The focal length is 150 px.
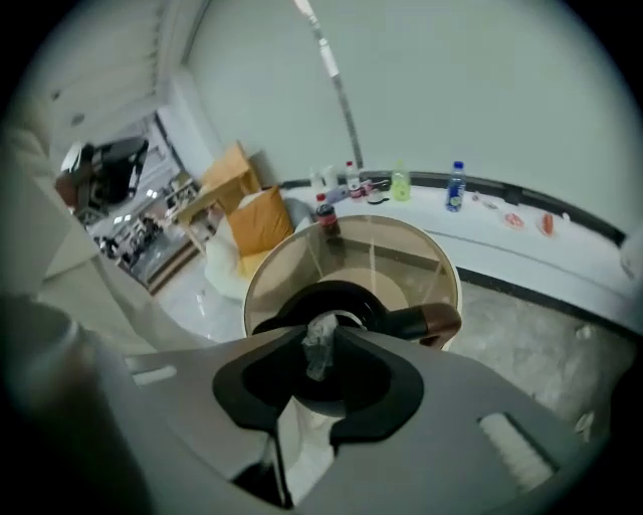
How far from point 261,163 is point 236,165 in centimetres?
24.7

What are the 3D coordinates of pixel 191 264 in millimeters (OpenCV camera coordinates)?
(-2122, 194, 2048)

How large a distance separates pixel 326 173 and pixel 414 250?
0.673m

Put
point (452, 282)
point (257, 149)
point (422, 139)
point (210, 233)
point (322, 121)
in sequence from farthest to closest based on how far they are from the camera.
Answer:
point (210, 233), point (257, 149), point (322, 121), point (422, 139), point (452, 282)

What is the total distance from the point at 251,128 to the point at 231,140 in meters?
0.504

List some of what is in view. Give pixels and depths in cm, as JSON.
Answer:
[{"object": "black teapot", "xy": [292, 304], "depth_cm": 13.5}, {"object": "tea bag", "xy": [317, 352], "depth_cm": 9.7}]

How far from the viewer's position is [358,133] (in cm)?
67.5

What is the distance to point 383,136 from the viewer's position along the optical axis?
61.4 cm

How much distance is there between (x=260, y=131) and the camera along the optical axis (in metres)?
1.033

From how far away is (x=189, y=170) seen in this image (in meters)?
2.216

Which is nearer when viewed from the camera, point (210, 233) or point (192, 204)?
point (192, 204)

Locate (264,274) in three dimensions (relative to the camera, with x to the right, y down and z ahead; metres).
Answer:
(-0.195, 0.076, 0.507)

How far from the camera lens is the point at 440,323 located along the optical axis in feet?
0.283

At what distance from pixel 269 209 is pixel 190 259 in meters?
2.318

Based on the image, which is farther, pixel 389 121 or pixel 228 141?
pixel 228 141

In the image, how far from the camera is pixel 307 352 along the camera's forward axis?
97 millimetres

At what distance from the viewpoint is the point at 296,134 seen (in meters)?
0.885

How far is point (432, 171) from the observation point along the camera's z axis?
0.587m
